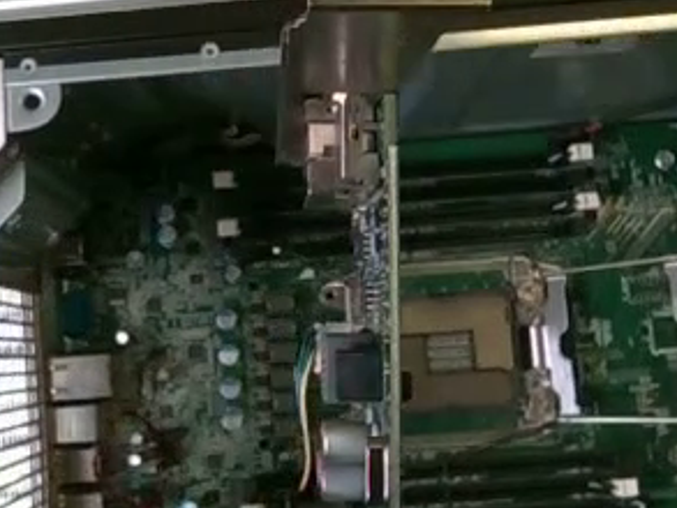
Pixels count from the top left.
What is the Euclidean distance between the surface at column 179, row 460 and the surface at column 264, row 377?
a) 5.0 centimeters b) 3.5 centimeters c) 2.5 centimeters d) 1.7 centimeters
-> a)
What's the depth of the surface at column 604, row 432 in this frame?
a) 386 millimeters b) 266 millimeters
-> a)
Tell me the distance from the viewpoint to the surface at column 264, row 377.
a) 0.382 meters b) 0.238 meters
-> a)
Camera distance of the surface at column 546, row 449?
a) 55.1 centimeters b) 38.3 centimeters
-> b)
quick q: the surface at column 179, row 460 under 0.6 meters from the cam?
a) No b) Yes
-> b)
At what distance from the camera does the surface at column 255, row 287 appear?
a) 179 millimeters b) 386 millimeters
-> b)
